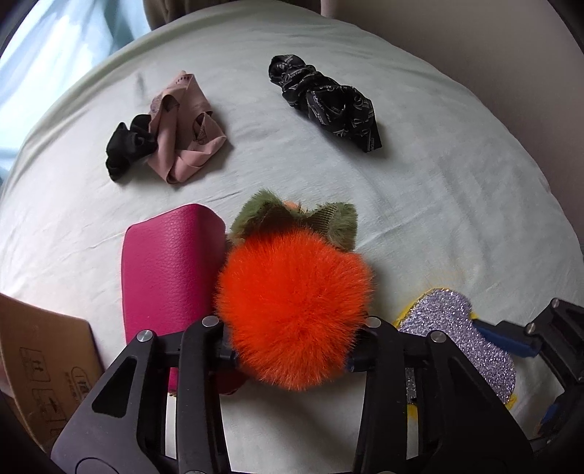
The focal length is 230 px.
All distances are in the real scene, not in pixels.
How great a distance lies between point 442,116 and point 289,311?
0.905 feet

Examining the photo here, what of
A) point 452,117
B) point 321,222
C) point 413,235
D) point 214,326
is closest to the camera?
point 214,326

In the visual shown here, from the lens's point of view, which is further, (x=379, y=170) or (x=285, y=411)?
(x=379, y=170)

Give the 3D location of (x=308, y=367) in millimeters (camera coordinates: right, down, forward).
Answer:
(6, 49, 66)

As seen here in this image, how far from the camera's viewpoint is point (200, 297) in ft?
0.291

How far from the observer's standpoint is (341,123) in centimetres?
14.8

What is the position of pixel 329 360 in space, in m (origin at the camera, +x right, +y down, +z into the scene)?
(0.014, 0.047, 0.068)

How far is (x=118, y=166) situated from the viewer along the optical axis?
14.7 centimetres

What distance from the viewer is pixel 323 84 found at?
154 millimetres

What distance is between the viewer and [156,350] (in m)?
0.064

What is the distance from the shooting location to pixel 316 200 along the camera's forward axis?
148 millimetres

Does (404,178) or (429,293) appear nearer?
(429,293)

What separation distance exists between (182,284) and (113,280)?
0.304ft

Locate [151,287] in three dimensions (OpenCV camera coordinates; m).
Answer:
(-0.066, 0.029, 0.088)

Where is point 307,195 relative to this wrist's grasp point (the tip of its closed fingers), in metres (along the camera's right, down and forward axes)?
(0.012, -0.056, 0.019)

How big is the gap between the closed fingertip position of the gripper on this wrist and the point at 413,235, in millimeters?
88

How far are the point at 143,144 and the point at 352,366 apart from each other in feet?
0.638

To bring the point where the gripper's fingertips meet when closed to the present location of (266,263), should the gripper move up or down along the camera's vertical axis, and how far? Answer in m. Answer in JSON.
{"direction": "up", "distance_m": 0.020}

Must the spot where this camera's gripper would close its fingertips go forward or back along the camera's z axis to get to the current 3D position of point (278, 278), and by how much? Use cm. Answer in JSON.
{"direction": "back", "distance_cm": 4.8}

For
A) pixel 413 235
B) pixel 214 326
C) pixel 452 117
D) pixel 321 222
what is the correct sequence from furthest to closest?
pixel 452 117 > pixel 413 235 > pixel 321 222 > pixel 214 326

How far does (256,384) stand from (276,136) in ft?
0.588

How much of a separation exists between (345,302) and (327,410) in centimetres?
7.5

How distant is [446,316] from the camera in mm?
103

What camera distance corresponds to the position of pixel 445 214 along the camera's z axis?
5.54 inches

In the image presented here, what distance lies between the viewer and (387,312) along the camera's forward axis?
0.115 meters

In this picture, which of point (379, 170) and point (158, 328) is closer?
point (158, 328)

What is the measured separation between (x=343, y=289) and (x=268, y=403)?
81mm
